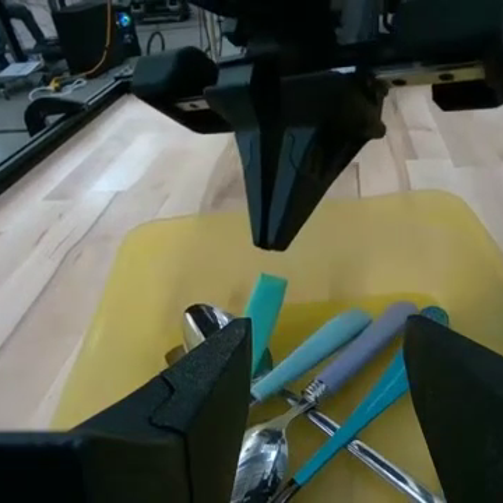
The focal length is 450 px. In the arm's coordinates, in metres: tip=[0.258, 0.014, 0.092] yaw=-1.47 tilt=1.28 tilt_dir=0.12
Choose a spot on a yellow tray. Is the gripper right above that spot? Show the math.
Yellow tray: at (387, 249)
Spot straight below the gripper: below the image
Error right in the image: about 0.042 m
Error up in the image: about 0.137 m
Image right, in the arm's axes = (cos(yaw), sin(yaw)) = (cos(-1.47), sin(-1.47)) = (0.101, -0.995)
Image up, in the arm's axes = (-sin(yaw), cos(yaw)) = (0.995, 0.101)
Move = error right * image right + error up * image up = 0.042 * (0.101, -0.995) + 0.137 * (0.995, 0.101) = (0.141, -0.028) m
Goal = tip + move = (0.258, 0.014) + (0.141, -0.028) = (0.399, -0.014) m
Length of the move = sqrt(0.141^2 + (-0.028)^2) = 0.144 m
Lined up (within 0.02 m)? 0.144 >= 0.02, so no
